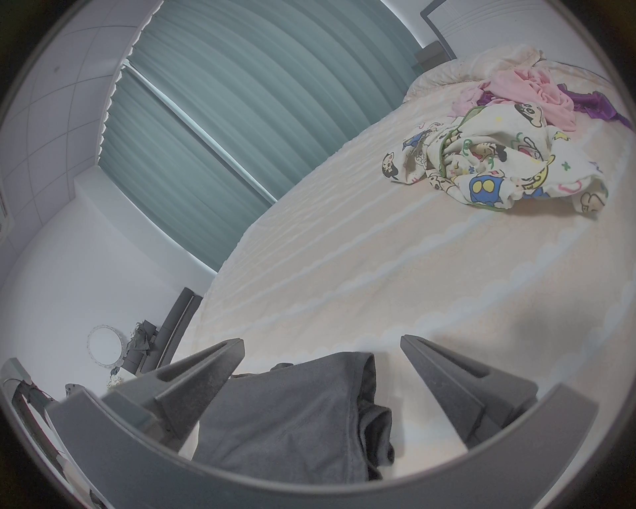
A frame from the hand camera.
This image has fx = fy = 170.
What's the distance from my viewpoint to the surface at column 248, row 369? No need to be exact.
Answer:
230 millimetres.
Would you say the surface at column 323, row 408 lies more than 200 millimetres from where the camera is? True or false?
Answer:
False.
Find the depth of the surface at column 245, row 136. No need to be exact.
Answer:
1177 millimetres.
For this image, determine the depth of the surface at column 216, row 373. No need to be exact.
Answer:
61 millimetres.
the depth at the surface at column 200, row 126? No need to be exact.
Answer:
1089 millimetres.
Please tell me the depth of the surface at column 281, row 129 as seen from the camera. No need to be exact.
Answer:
1143 millimetres.
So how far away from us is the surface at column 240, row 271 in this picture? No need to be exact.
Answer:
629 millimetres.
